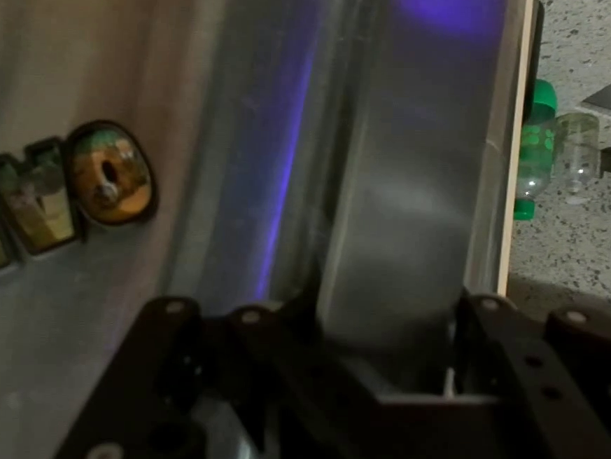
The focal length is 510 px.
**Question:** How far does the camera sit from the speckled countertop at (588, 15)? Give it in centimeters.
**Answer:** 80.8

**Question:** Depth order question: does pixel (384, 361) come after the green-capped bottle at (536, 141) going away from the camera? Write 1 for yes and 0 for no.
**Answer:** 0

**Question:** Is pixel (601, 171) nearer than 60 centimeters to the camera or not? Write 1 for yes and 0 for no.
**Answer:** 0

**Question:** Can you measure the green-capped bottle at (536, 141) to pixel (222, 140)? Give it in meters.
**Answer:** 0.918

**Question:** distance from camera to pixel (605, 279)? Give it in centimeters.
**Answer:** 114.3

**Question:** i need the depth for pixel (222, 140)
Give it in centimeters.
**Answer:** 17.2

